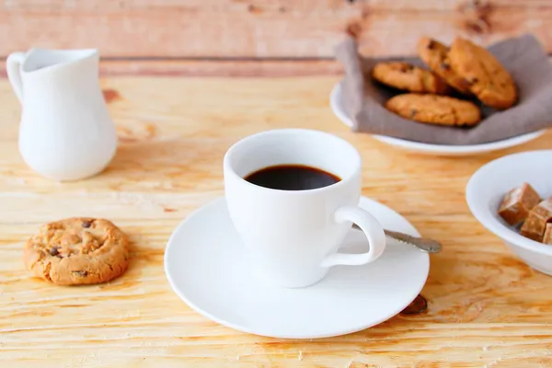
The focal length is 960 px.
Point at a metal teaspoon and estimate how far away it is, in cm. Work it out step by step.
Position in the image: (413, 240)
Endpoints: (352, 224), (442, 248)
Size in pixels = √((442 - 352)² + (248 - 224)²) = 93 px
True size ≈ 5.1 cm
Depth = focal length · true size / size in pixels = 960 · 5.1 / 93 = 52.6 cm
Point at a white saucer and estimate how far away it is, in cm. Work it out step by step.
Position in the image: (282, 308)
Endpoints: (165, 270), (420, 288)
Size in pixels = √((420 - 165)² + (288 - 270)²) = 256 px
True size ≈ 13.4 cm
Depth = focal length · true size / size in pixels = 960 · 13.4 / 256 = 50.2 cm
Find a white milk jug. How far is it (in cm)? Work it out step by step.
Position in the image: (62, 112)
Endpoints: (43, 49), (81, 178)
Size in pixels = √((81 - 43)² + (178 - 49)²) = 134 px
True size ≈ 8.5 cm
Depth = focal length · true size / size in pixels = 960 · 8.5 / 134 = 60.9 cm
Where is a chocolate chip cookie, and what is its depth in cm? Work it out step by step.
Position in the image: (77, 251)
Endpoints: (23, 254), (128, 249)
Size in pixels = √((128 - 23)² + (254 - 249)²) = 105 px
True size ≈ 5.8 cm
Depth = focal length · true size / size in pixels = 960 · 5.8 / 105 = 53.0 cm
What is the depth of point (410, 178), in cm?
63.4
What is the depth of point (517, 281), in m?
0.531
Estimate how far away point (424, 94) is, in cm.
69.1
